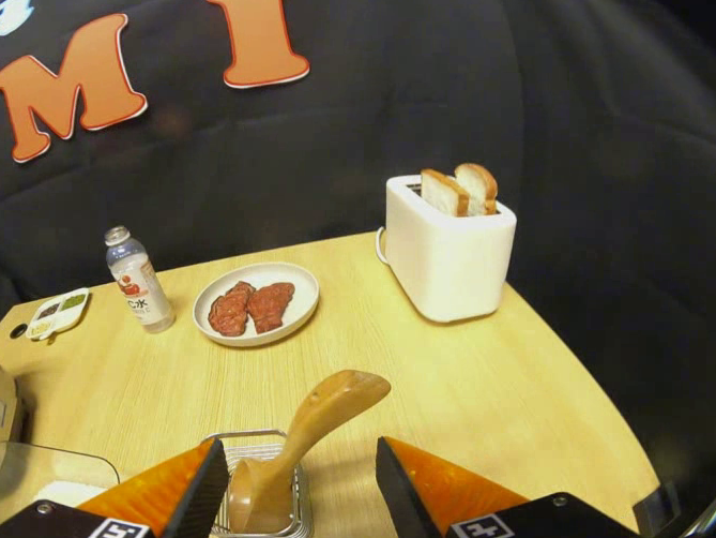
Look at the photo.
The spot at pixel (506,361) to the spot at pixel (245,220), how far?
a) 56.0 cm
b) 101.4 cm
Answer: a
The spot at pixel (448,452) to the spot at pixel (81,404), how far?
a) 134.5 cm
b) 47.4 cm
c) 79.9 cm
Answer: b
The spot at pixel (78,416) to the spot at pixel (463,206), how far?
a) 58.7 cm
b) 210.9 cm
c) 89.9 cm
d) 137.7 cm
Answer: a
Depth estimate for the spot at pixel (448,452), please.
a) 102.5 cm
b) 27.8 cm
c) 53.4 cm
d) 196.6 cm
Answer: b
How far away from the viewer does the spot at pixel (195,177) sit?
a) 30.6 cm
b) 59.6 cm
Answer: b
